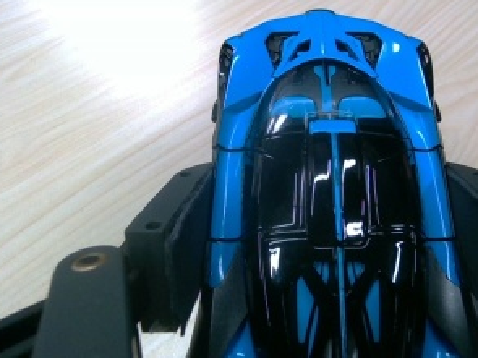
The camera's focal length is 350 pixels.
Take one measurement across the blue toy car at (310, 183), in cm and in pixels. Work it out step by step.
Real span ≈ 5.6 cm
Edges: (214, 183), (444, 183)
Span in the image = 444 − 214 = 230 px
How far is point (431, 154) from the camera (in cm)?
8.7
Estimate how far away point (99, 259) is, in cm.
6.4
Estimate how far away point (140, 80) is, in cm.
26.4
